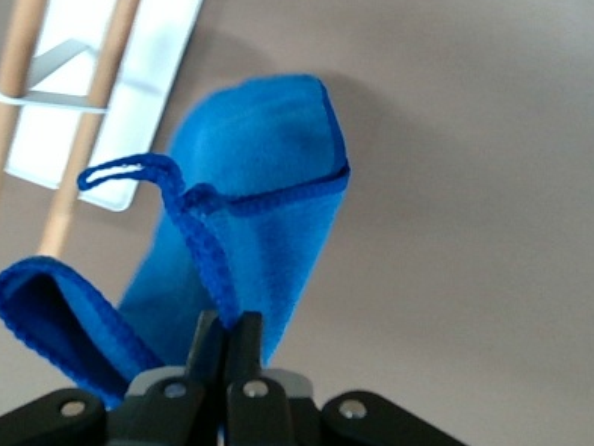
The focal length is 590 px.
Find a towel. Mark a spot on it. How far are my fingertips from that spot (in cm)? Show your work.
Where the fingertips would meet: at (229, 368), depth ~ 16.4 cm
Towel: at (253, 177), depth ~ 19.7 cm
Forward = object depth - fingertip depth = 19.7 - 16.4 = 3.3 cm
Right of the fingertips ~ 0.6 cm
Down from the fingertips ~ -5.2 cm
Distance = sqrt(forward**2 + right**2 + down**2) = sqrt(3.3**2 + 0.6**2 + (-5.2)**2) = 6.2 cm
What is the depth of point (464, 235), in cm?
49.1
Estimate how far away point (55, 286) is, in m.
0.16
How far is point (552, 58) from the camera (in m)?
0.44
